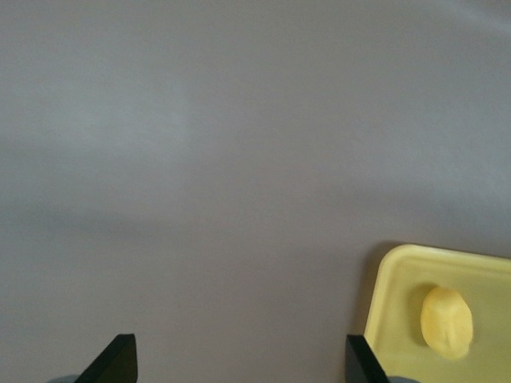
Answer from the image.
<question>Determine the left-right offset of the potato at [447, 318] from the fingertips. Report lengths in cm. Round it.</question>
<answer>right by 23</answer>
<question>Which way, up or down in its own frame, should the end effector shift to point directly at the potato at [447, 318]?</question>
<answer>down</answer>
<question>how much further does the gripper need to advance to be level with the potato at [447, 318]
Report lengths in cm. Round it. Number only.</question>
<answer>25</answer>
